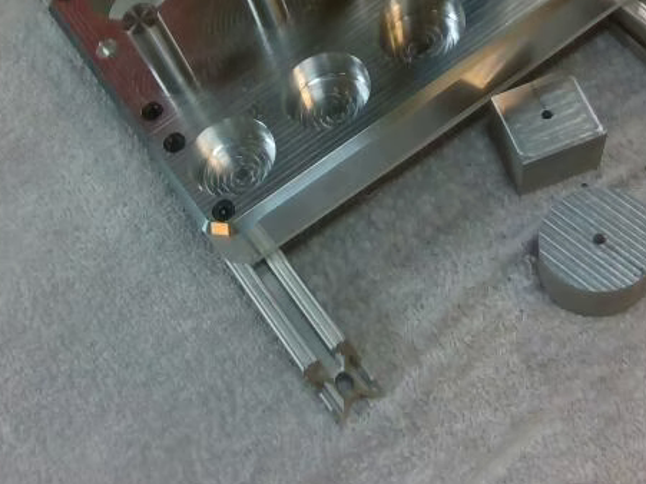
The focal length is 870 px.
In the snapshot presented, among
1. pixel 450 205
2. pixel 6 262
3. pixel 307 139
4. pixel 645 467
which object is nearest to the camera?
pixel 645 467

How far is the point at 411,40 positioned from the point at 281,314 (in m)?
0.14

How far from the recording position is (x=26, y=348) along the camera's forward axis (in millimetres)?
440

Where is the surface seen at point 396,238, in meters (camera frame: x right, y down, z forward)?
(0.036, -0.002, 0.424)

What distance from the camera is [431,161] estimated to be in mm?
438

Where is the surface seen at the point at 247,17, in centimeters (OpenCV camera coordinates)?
(-3.6, -10.7, 42.6)

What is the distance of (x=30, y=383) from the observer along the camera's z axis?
1.415 ft

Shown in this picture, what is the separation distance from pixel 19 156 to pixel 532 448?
31.9cm

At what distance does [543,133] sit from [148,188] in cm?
20.5

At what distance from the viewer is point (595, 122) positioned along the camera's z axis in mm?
396

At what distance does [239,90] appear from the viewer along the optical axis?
1.343ft

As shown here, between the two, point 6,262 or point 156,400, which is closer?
point 156,400

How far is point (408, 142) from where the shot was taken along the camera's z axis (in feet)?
1.34

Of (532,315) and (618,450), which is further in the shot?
(532,315)

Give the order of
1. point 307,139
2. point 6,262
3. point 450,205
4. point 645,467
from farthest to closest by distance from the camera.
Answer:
point 6,262 → point 450,205 → point 307,139 → point 645,467

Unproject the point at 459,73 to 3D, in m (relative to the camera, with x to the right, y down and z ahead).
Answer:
(0.060, -0.075, 0.394)

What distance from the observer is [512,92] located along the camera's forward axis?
16.19 inches

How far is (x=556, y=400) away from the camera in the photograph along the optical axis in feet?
1.23

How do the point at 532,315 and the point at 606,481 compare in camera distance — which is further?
the point at 532,315

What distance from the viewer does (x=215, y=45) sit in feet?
1.39

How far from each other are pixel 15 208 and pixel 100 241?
5.8 cm

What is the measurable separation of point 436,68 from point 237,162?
0.10m

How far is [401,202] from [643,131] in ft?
0.39
